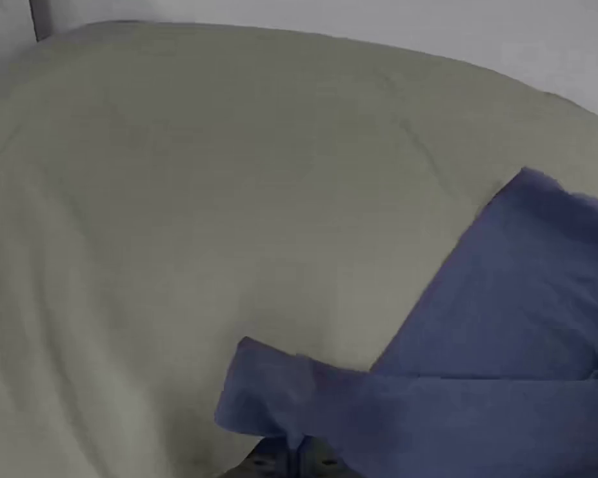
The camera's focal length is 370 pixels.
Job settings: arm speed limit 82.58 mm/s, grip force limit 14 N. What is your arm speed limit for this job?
My arm speed limit for this job is 82.58 mm/s.
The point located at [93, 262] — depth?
It's 19.7 centimeters away.
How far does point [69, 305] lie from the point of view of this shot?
Estimated at 17.4 centimeters.
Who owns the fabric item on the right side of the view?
Can't tell from the photo.
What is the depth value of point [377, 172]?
I'd estimate 29.2 centimeters.
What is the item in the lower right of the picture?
It is a piece of dark blue fabric, possibly a garment.
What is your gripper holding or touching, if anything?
My gripper appears to be gripping or touching the edge of the blue fabric.
